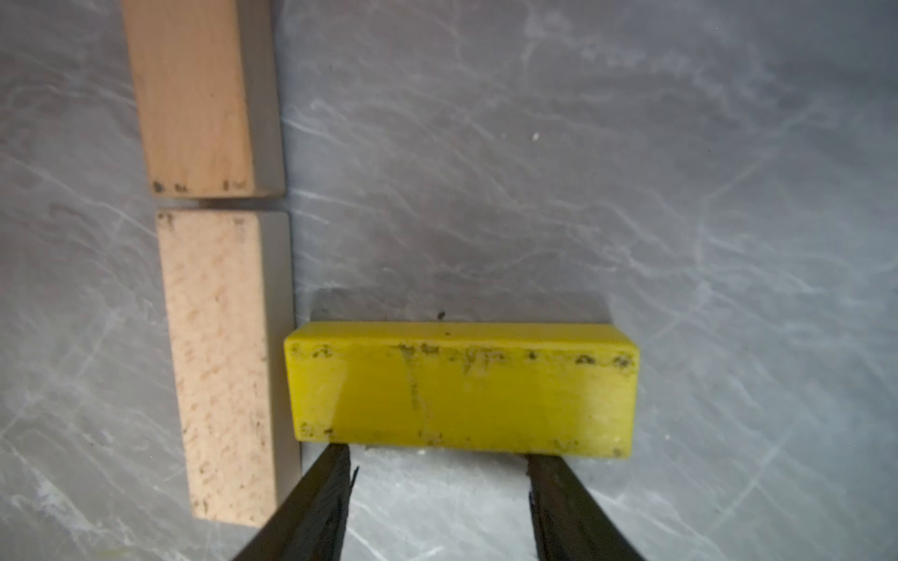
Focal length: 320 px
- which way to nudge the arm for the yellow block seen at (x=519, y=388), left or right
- With the gripper as reference, the yellow block seen at (x=519, y=388) sits to the right.
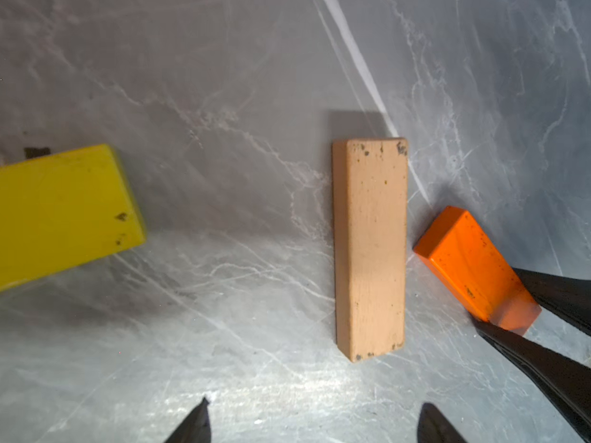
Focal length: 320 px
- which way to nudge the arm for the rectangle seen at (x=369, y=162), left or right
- With the gripper as reference, the rectangle seen at (x=369, y=162) sits to the right.
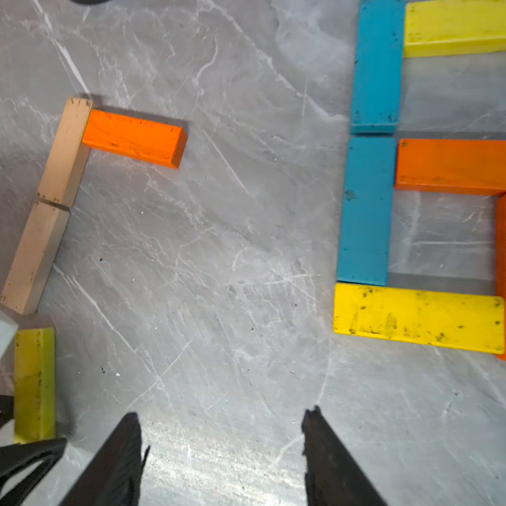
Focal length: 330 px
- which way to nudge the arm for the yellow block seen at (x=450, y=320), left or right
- With the gripper as reference, the yellow block seen at (x=450, y=320) sits to the right.
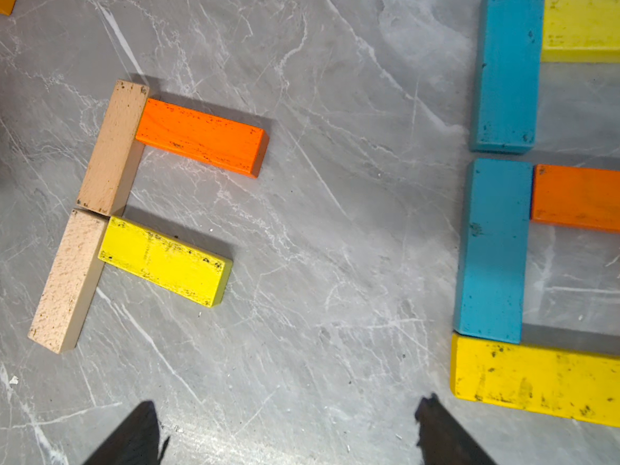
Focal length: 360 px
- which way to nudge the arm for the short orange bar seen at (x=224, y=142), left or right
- With the gripper as reference, the short orange bar seen at (x=224, y=142) sits to the left.
